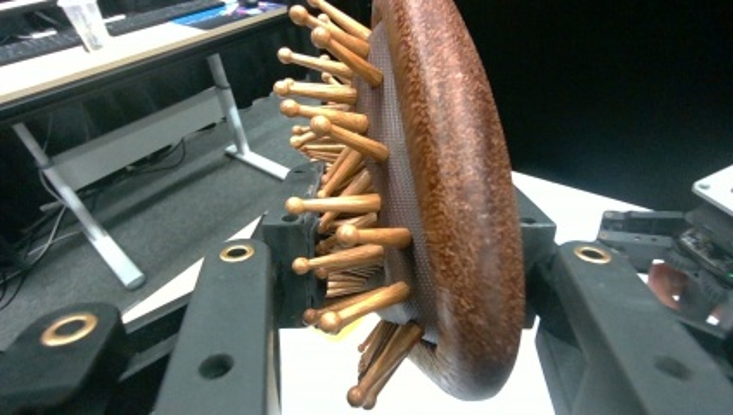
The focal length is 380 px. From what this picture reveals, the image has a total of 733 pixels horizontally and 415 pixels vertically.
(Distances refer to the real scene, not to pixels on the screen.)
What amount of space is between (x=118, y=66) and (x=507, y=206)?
3.624 feet

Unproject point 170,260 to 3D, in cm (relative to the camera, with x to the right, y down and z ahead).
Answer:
(-73.5, 20.3, 141.0)

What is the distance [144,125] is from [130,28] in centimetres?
42.4

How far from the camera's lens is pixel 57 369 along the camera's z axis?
0.052 meters

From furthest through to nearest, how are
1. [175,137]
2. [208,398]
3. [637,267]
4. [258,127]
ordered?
[258,127] > [175,137] > [637,267] > [208,398]

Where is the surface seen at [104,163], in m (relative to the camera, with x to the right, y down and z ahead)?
(-1.005, -0.167, 1.435)

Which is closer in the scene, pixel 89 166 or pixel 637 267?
pixel 637 267

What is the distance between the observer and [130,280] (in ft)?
4.254

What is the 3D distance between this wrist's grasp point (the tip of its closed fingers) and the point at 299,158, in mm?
1793

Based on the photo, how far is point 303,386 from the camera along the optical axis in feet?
1.173

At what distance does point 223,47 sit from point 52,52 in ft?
1.548

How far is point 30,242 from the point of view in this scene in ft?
4.974

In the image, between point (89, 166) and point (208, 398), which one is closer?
point (208, 398)

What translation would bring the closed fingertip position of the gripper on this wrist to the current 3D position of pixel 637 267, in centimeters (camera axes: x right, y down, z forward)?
(20.7, 4.2, 18.4)

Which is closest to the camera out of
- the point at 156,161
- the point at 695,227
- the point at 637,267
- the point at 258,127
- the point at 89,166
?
the point at 695,227

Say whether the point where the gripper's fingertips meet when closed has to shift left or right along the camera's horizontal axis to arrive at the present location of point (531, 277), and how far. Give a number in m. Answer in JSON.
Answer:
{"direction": "right", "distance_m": 0.028}

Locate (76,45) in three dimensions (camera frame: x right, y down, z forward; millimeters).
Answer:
(-835, -467, 1077)

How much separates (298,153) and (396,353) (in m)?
1.874

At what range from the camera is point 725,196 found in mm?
240

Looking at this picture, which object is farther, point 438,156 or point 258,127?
point 258,127

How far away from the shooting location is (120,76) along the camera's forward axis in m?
0.909

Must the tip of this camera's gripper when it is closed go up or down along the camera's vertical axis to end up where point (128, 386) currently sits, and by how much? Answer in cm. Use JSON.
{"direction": "down", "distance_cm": 2.3}

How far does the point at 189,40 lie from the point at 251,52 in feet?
3.917

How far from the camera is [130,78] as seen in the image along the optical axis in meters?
0.929

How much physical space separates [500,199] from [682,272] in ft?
1.037

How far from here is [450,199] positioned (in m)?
0.062

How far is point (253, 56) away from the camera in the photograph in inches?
84.78
